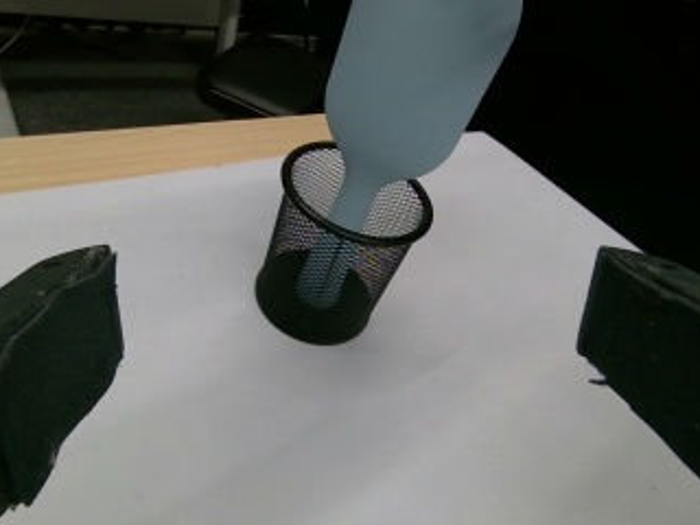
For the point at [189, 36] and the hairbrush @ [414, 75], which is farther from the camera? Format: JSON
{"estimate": "point at [189, 36]"}

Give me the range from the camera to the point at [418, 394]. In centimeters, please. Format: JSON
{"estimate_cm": 30.7}

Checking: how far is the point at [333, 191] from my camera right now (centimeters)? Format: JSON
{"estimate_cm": 31.7}

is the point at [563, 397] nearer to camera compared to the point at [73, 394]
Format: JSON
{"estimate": false}

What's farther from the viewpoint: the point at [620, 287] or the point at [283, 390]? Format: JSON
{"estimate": "point at [283, 390]"}

